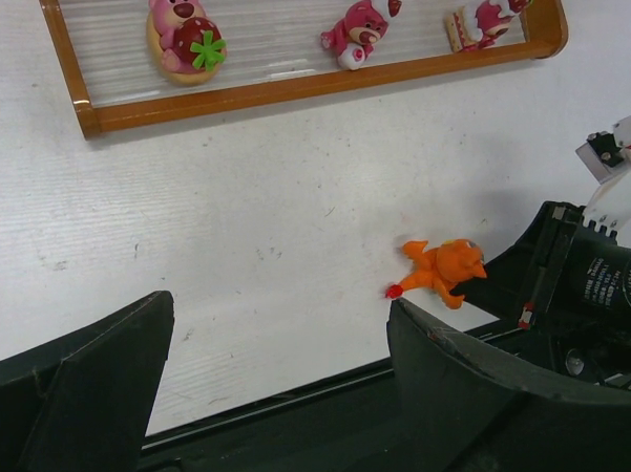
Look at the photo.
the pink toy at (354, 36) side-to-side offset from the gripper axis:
5.1 cm right
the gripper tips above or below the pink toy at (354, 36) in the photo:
below
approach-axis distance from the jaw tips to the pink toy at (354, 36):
27.3 cm
